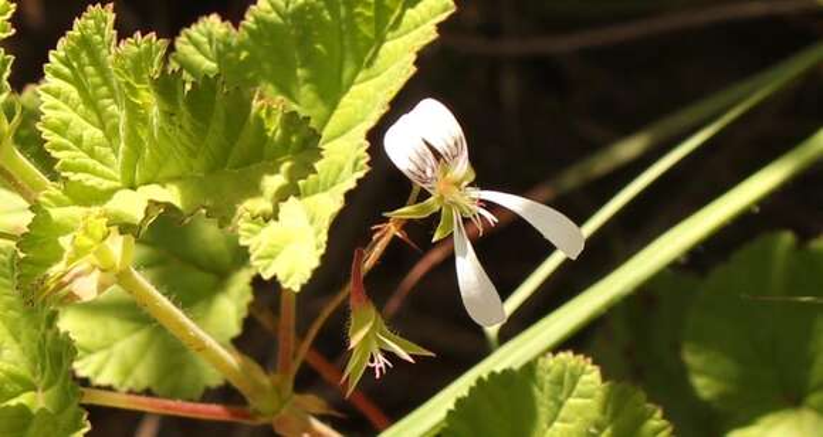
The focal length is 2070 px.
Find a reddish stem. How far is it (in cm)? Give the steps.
Pixel: (328, 373)
Edge pixels: (251, 304), (388, 426)
Apparent size = √((388 − 251)² + (426 − 304)²) = 183 px
Actual size ≈ 2.1 cm
Distance from the camera = focal length × actual size / apparent size = 2070 × 2.1 / 183 = 23.8 cm
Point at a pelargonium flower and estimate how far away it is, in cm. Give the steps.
Pixel: (460, 200)
Edge pixels: (403, 115), (503, 319)
Apparent size = √((503 − 403)² + (319 − 115)²) = 227 px
Actual size ≈ 2.1 cm
Distance from the camera = focal length × actual size / apparent size = 2070 × 2.1 / 227 = 19.1 cm
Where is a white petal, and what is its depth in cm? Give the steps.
Pixel: (474, 281)
Edge pixels: (454, 214), (491, 325)
Apparent size = √((491 − 454)² + (325 − 214)²) = 117 px
Actual size ≈ 1.1 cm
Distance from the camera = focal length × actual size / apparent size = 2070 × 1.1 / 117 = 19.5 cm
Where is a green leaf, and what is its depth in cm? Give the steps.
Pixel: (159, 124)
Edge pixels: (43, 84), (315, 158)
Apparent size = √((315 − 43)² + (158 − 84)²) = 282 px
Actual size ≈ 2.7 cm
Distance from the camera = focal length × actual size / apparent size = 2070 × 2.7 / 282 = 19.8 cm
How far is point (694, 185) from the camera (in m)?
0.311
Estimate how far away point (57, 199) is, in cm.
19.7
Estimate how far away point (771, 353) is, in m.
0.245
